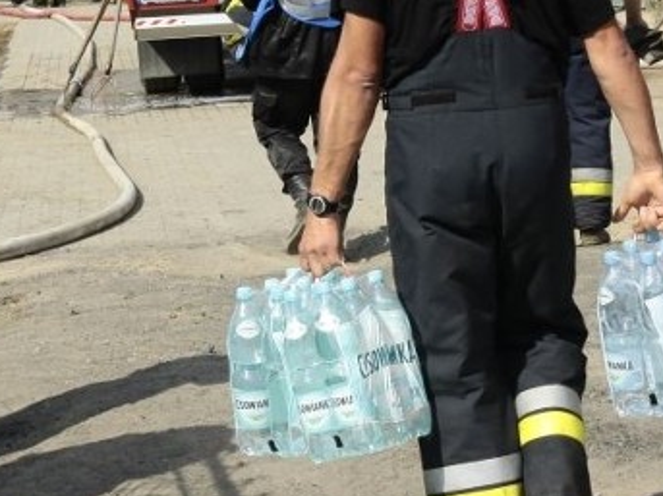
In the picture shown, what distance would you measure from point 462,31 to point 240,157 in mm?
9335

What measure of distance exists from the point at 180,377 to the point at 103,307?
1.49 meters

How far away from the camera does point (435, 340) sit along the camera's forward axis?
470cm

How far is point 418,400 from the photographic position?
4.70 m

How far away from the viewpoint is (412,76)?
15.3 ft

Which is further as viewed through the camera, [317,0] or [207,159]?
[207,159]

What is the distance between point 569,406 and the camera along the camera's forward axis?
4.78 meters

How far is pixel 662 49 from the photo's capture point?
12.0 meters

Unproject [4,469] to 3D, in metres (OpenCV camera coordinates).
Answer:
(-1.01, 0.69, 6.55)

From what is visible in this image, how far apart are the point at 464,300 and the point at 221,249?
19.0 feet

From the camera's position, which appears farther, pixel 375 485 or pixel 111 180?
pixel 111 180

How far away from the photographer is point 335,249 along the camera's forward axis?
4757mm

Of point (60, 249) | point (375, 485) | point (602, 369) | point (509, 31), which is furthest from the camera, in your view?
point (60, 249)

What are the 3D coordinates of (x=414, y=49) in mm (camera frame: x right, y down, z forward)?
(187, -448, 4656)

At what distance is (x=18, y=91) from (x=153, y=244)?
31.3ft

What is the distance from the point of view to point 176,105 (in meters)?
17.3

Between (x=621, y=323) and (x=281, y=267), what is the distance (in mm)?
4851

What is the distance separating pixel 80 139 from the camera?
15.6 m

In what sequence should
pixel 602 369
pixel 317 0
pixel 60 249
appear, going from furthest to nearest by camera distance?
pixel 60 249 > pixel 317 0 > pixel 602 369

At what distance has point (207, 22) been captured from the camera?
1690 cm

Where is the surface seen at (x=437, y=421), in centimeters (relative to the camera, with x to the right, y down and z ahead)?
(24, 40, 474)

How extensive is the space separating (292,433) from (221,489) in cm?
130

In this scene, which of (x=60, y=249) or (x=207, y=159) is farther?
(x=207, y=159)
